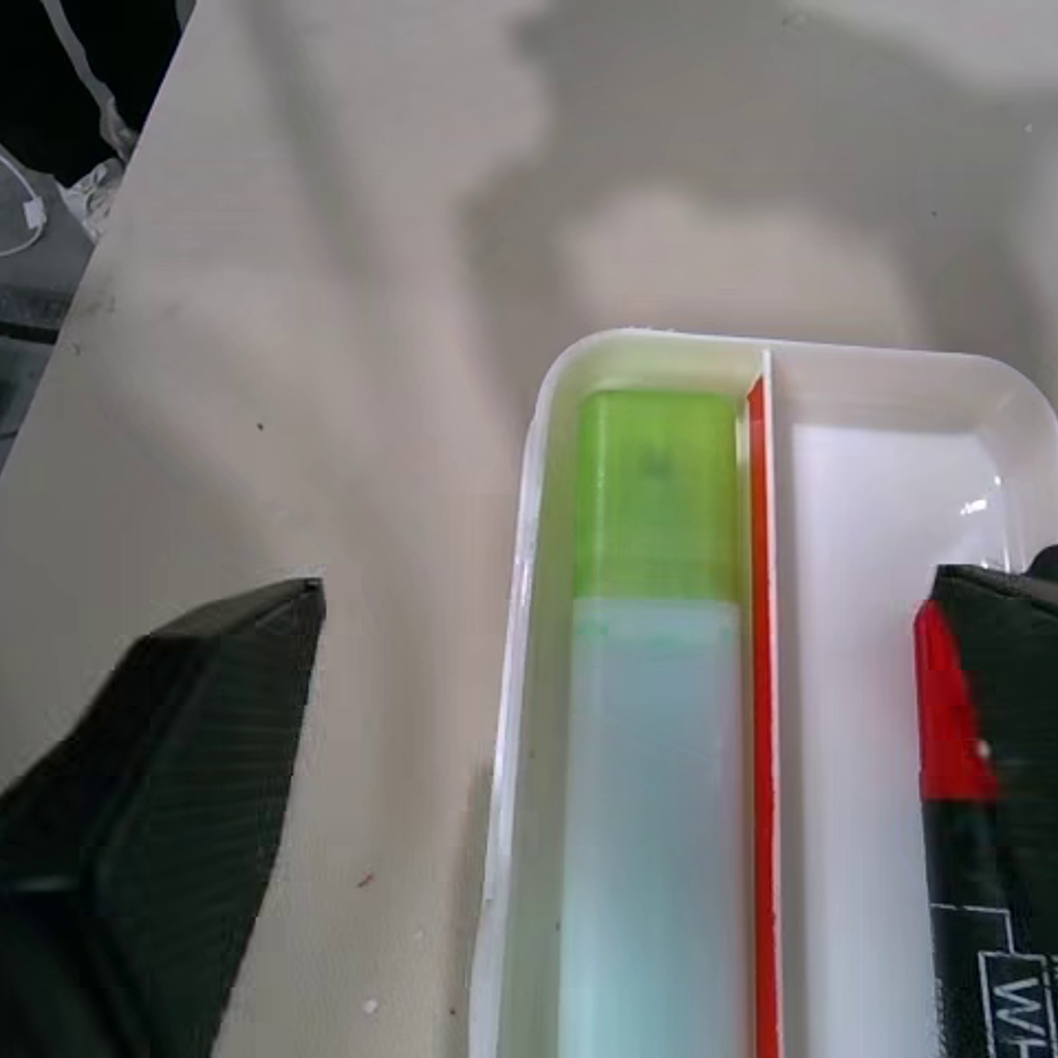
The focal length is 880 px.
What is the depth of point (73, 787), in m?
0.06
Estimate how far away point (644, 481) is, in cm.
16.9
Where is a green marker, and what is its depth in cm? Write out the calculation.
Location: (653, 937)
Endpoints: (569, 724), (741, 724)
Span in pixels = 741 − 569 = 172 px
Physical span ≈ 3.1 cm
Distance from the camera = focal length × physical span ÷ span in pixels = 880 × 3.1 ÷ 172 = 15.9 cm
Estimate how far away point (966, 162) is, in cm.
21.0
